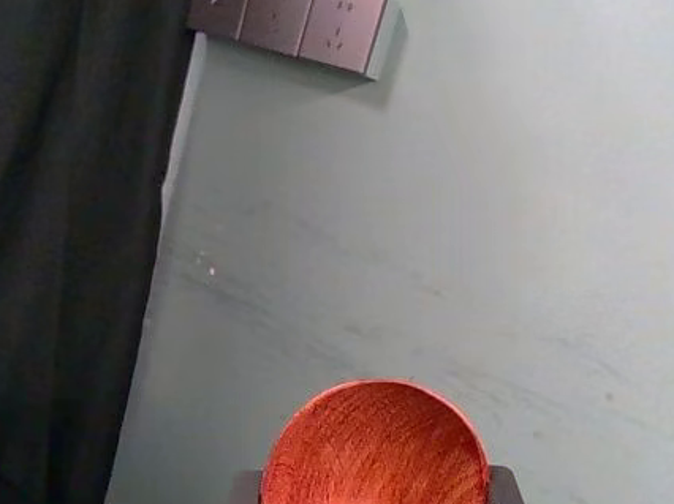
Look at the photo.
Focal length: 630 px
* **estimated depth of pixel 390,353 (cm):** 72.7
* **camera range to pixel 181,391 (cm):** 88.0
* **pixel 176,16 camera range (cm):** 78.8
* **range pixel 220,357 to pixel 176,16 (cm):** 44.8
